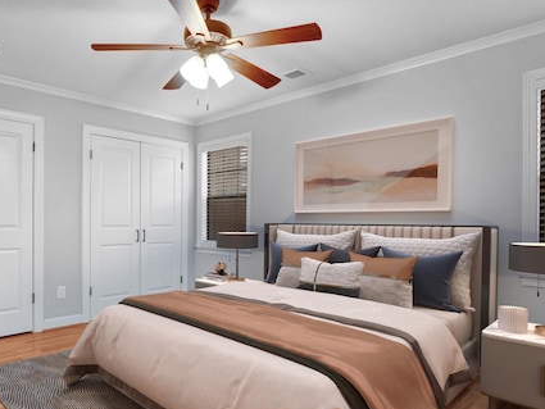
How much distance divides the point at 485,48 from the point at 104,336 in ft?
11.6

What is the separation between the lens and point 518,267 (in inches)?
102

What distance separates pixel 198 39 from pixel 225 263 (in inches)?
123

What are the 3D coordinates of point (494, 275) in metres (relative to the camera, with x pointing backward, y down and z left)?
(-3.16, 0.54, -1.62)

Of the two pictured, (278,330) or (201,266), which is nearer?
(278,330)

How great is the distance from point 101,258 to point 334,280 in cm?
283

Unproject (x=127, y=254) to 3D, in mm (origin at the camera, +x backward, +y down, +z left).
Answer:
(-4661, 619, 1799)

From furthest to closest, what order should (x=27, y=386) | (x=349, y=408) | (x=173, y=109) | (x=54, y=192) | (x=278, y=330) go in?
(x=173, y=109) → (x=54, y=192) → (x=27, y=386) → (x=278, y=330) → (x=349, y=408)

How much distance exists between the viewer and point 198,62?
2.50 m

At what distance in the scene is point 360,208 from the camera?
394 cm

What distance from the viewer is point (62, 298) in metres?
4.03

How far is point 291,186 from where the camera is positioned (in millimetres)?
4450

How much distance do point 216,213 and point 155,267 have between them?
3.53 ft

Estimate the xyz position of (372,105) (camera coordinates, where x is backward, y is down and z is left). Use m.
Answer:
(-3.93, -0.91, -0.91)

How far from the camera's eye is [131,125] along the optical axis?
4.75 metres

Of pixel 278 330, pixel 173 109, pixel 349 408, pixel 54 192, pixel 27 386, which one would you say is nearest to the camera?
pixel 349 408

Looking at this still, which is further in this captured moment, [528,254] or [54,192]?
[54,192]

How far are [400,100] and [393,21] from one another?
35.4 inches

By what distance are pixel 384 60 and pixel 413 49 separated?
0.27 meters

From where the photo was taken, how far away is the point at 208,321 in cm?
217

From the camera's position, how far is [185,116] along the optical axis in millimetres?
5246

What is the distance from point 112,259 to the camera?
4.51 m
